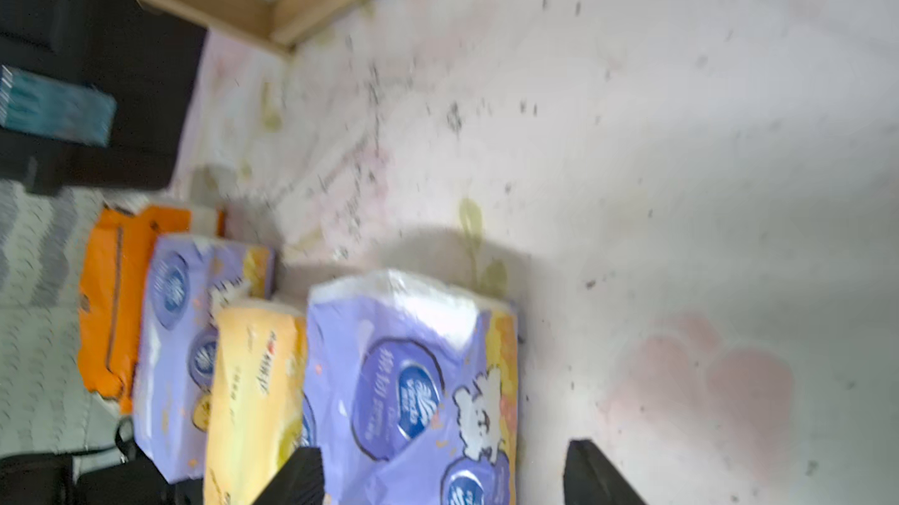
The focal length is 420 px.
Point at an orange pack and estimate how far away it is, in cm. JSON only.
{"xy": [125, 235], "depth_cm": 32.1}
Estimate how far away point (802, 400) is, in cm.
12.1
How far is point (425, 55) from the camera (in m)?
0.232
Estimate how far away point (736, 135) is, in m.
0.137
